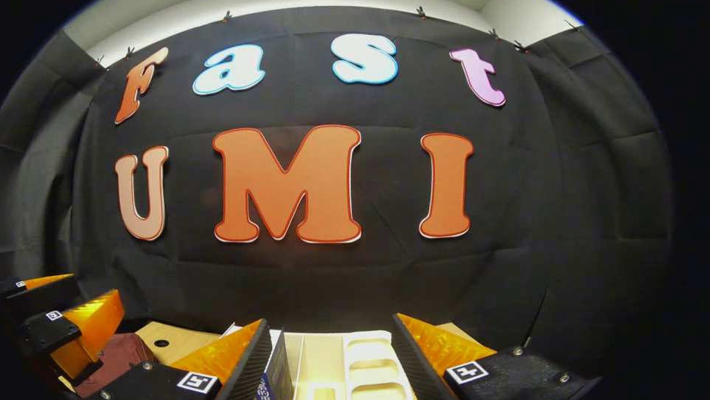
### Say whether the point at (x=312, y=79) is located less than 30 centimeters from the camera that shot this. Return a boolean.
False

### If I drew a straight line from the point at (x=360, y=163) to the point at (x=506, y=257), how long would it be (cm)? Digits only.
55.4

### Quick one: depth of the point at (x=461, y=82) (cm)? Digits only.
60.3

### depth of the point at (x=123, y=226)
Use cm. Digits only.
48.4

